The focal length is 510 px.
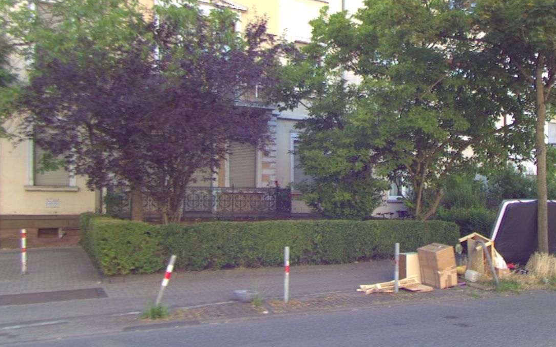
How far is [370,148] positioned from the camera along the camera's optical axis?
1236 centimetres

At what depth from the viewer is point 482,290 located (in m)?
9.06

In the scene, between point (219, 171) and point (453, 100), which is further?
point (219, 171)

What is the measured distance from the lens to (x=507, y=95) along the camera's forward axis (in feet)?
41.6

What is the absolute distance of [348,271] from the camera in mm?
11078

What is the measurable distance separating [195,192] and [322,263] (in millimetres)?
6796

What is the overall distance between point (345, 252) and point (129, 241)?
5076mm

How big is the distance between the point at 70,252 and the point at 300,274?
674 cm

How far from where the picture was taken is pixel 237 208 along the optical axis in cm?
1698

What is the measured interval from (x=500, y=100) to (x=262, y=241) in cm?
727

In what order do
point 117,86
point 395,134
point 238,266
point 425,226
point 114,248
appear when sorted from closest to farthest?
point 117,86 → point 114,248 → point 238,266 → point 425,226 → point 395,134

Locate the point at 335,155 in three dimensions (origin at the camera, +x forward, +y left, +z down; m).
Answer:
(12.20, -1.41, -0.43)

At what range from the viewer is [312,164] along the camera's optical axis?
41.0 ft

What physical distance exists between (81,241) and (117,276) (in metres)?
4.44

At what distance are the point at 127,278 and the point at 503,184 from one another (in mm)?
16868

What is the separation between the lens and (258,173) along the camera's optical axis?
1824 cm

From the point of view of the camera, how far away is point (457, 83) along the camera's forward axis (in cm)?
1232

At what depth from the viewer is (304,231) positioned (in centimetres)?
1178

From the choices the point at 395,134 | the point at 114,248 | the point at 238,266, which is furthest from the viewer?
the point at 395,134

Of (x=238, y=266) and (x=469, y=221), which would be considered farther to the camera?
(x=469, y=221)

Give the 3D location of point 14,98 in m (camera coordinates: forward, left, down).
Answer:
(10.35, 5.05, -1.38)

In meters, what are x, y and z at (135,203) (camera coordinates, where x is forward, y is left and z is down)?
(14.15, 3.83, 0.79)
